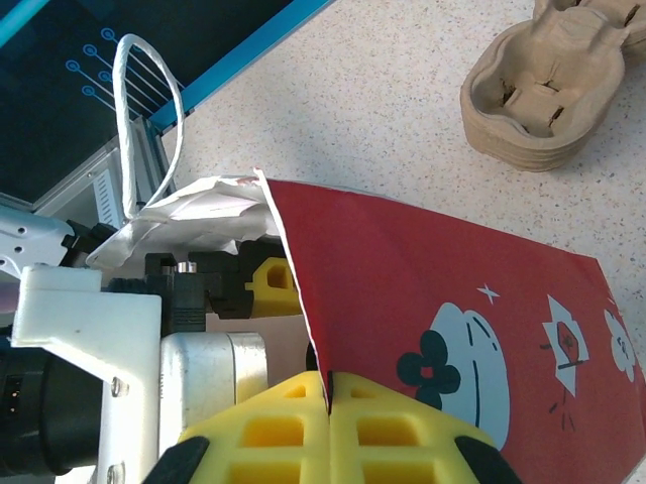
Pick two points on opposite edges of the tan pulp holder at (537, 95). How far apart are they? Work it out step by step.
Real size: about 10.6 cm
Opposite edges: (502, 33), (607, 108)
Size in pixels = sqrt((607 - 502)^2 + (108 - 33)^2) = 129 px
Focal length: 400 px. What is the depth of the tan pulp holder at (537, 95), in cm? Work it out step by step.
Depth = focal length * real size / size in pixels = 400 * 10.6 / 129 = 32.9 cm
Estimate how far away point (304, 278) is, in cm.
9.8
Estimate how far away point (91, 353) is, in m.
0.09
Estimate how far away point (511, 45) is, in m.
0.34
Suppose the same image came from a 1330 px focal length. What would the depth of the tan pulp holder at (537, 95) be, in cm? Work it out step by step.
Depth = focal length * real size / size in pixels = 1330 * 10.6 / 129 = 109.3 cm
